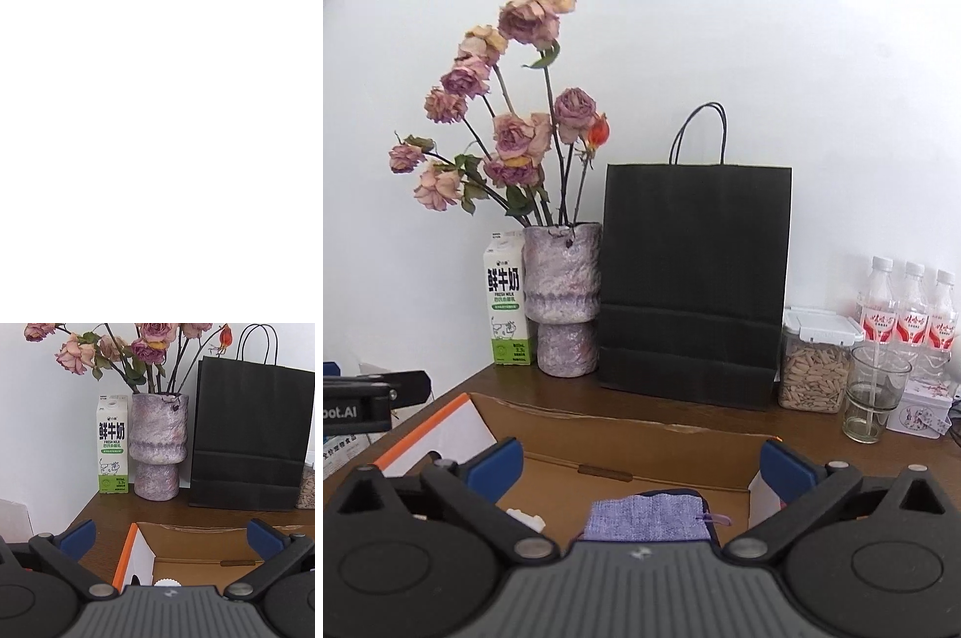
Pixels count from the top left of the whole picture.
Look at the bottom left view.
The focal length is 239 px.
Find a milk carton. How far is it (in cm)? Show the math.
Pixel: (112, 447)
Endpoints: (112, 493), (112, 395)
Size in pixels = 493 - 395 = 98 px
Physical size ≈ 23.3 cm
Distance from the camera = focal length · physical size / size in pixels = 239 · 23.3 / 98 = 56.8 cm
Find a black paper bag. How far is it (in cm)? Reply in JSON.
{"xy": [253, 437], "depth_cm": 47.7}
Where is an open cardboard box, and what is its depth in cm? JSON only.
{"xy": [205, 531], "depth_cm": 32.6}
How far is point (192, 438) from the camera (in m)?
0.550
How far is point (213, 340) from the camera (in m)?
0.512
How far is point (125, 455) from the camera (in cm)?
53.8
